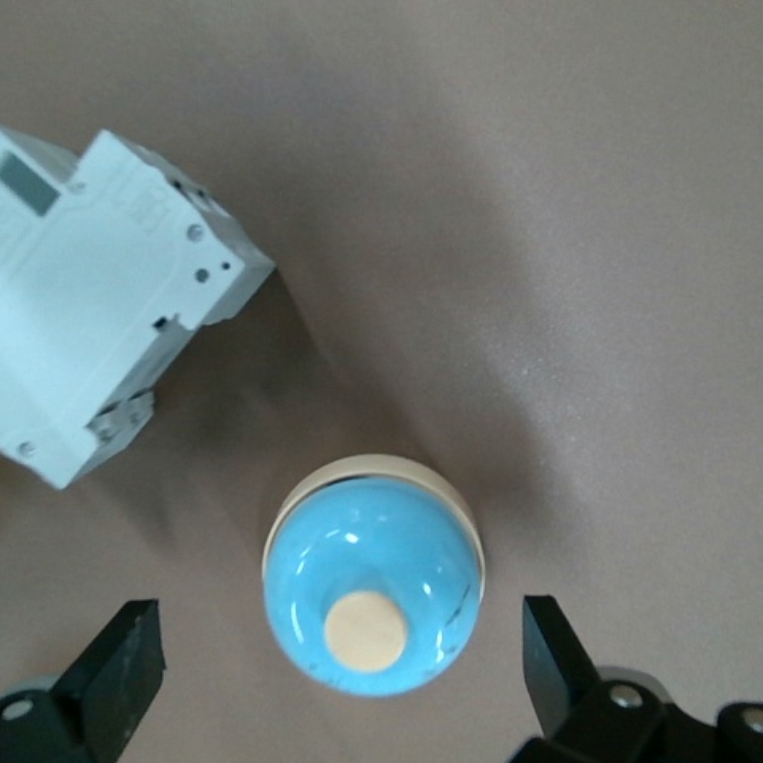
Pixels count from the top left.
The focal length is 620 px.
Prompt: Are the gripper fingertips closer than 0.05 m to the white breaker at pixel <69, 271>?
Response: no

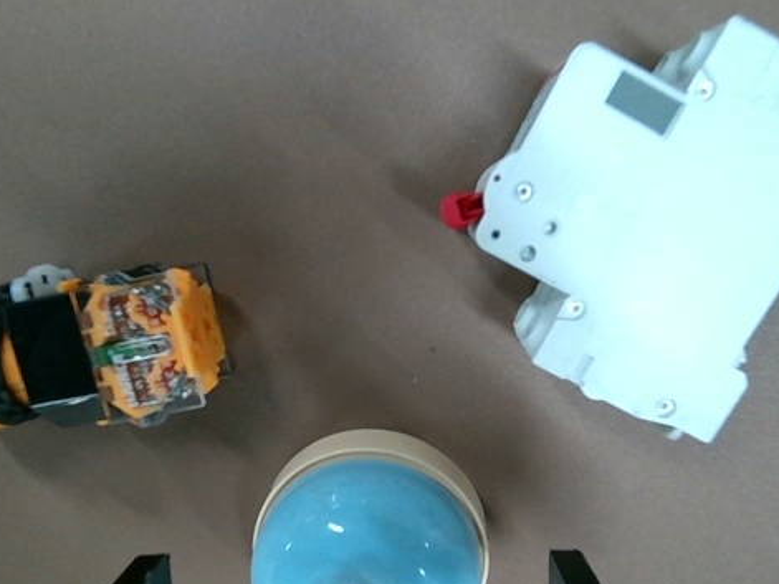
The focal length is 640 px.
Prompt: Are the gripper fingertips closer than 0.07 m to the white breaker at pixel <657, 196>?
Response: no

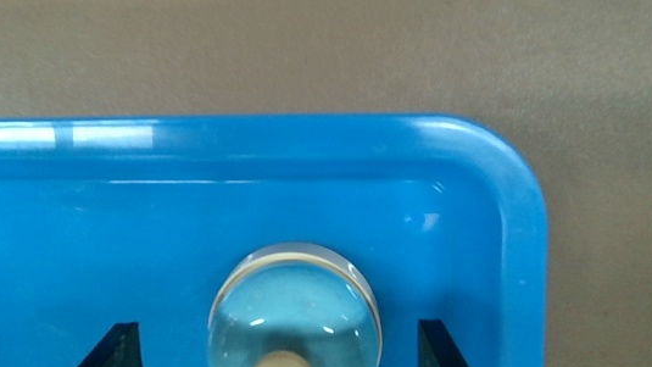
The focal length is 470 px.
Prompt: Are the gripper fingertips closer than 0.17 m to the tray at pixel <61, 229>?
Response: yes

